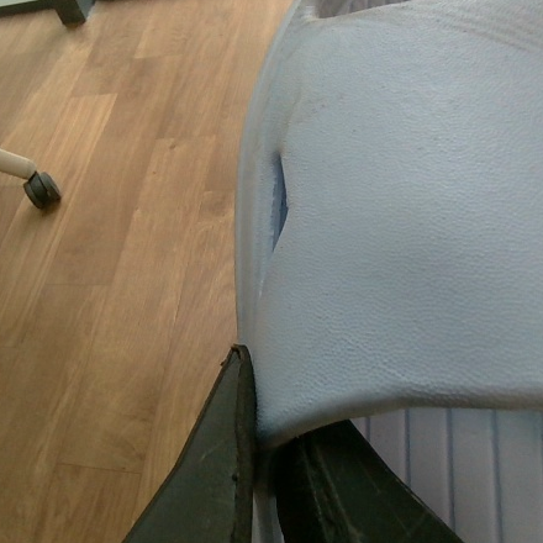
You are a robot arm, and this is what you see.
The breadth of the caster located at (x=42, y=190) is about 0.048 meters.
The z-distance from the camera to the caster located at (x=42, y=190) is 0.802 meters.
